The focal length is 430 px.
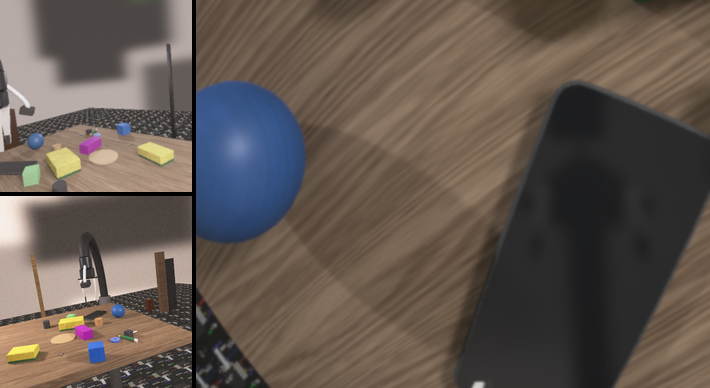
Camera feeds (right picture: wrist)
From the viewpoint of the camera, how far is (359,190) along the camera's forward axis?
192 mm

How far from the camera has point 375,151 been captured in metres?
0.187

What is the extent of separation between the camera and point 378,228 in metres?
0.193

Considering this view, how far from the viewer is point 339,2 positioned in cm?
18.0

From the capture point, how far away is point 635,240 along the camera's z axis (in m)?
0.154

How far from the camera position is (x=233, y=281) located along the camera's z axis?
227mm

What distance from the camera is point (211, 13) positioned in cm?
20.1

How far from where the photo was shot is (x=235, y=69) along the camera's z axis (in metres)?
0.202

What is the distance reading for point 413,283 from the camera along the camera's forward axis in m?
0.193
